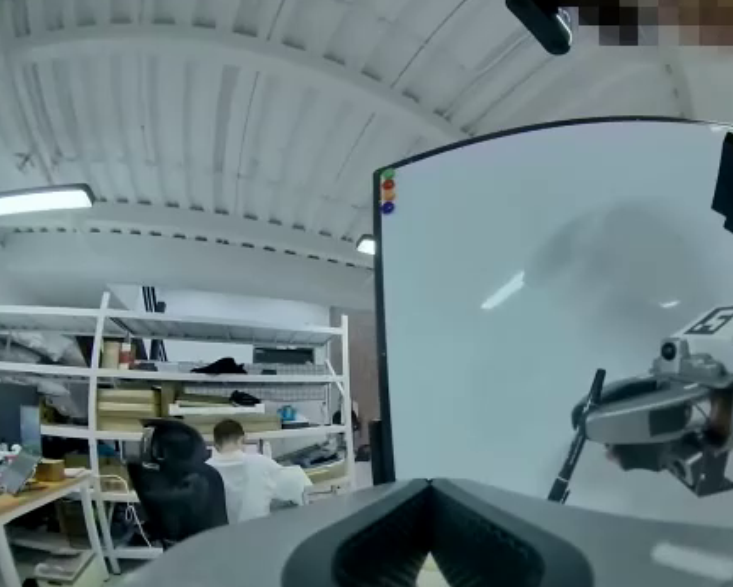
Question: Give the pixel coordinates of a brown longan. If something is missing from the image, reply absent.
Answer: absent

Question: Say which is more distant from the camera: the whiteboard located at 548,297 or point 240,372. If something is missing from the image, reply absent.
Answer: Point 240,372

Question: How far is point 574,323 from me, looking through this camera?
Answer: ~11.5 inches

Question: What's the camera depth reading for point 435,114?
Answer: ~56.9 inches

